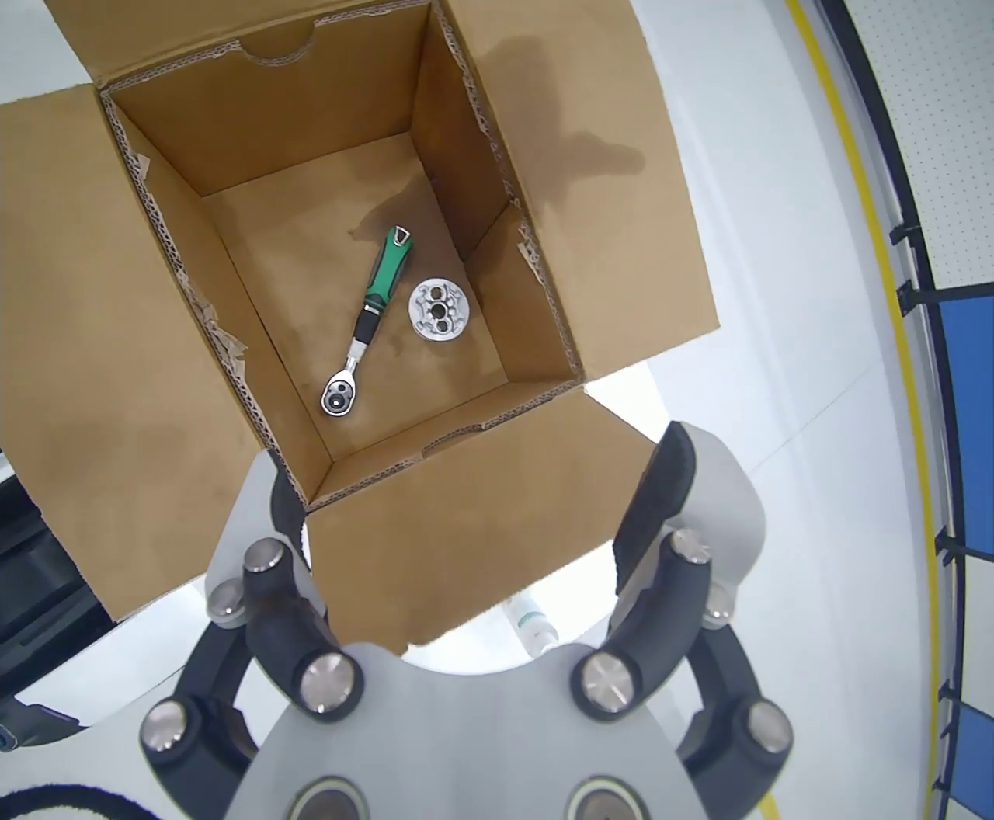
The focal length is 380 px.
I'm about to grab the metal disc seen at (439, 310). How wide is it?
=> It measures about 60 millimeters.
depth of the white tube seen at (532, 622)
=> 408 millimeters from the camera.
In this picture, how far from the camera is the box seen at (256, 140)?
=> The box seen at (256, 140) sits about 304 millimeters away.
